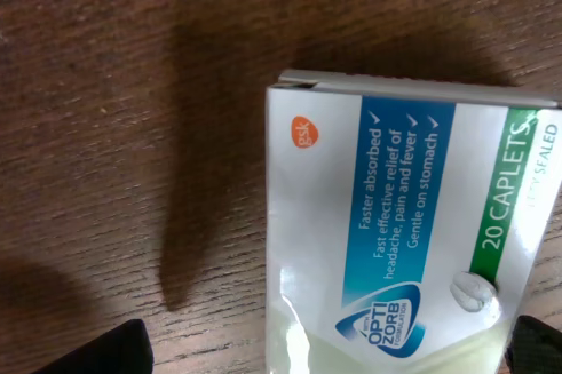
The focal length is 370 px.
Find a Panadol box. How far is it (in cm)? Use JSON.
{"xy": [418, 165], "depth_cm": 6.1}
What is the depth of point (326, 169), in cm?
6.1
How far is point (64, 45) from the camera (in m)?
0.077
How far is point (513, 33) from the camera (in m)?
0.075
